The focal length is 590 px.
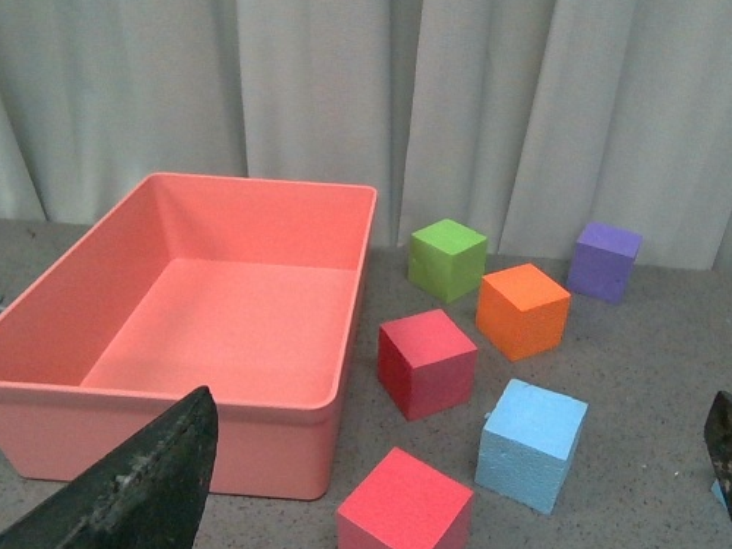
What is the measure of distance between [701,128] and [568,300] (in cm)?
26.1

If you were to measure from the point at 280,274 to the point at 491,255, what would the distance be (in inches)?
10.04

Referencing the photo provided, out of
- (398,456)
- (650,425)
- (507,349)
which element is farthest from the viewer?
(507,349)

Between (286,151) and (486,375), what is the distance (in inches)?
13.66

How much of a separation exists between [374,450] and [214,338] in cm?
20.0

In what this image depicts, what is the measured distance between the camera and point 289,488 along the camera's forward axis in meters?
0.392

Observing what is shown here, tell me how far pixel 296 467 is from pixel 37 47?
1.864 ft

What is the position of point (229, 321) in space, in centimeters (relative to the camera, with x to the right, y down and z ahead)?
(-13.3, 4.6, 58.1)

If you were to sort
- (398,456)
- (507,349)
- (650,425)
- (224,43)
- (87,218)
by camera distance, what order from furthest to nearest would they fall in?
(87,218) → (224,43) → (507,349) → (650,425) → (398,456)

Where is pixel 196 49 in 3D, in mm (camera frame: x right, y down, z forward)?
(-178, -238, 640)

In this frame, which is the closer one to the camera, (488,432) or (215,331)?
(488,432)

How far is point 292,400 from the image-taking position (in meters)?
0.489

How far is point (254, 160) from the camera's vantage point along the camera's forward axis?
697 mm

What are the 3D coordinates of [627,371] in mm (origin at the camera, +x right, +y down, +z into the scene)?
(246, 91, 531)

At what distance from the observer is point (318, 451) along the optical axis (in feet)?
1.216

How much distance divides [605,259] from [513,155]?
0.158m

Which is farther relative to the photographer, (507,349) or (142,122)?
(142,122)

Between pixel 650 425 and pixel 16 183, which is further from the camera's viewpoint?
pixel 16 183

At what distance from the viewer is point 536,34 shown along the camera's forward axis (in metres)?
0.601

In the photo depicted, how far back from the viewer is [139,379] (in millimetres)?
507

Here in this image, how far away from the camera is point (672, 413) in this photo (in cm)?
48.4

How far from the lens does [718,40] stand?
0.567 meters

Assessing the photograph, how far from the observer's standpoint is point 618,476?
42.4 cm
